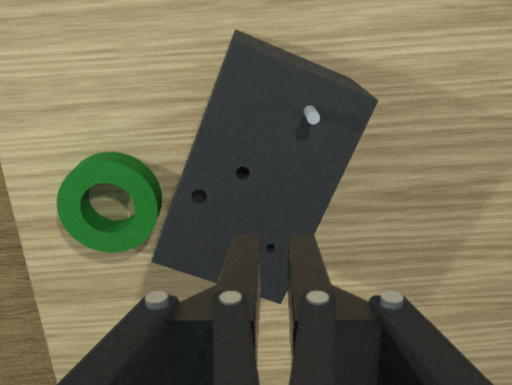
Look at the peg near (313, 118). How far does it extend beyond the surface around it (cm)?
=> 1.4
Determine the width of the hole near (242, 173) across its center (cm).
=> 0.7
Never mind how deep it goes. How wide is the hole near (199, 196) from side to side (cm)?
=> 0.8
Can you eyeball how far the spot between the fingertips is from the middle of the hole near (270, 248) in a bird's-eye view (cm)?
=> 5.4
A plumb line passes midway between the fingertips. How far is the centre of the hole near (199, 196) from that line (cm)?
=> 3.9
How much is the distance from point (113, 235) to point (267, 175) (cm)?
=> 11.7
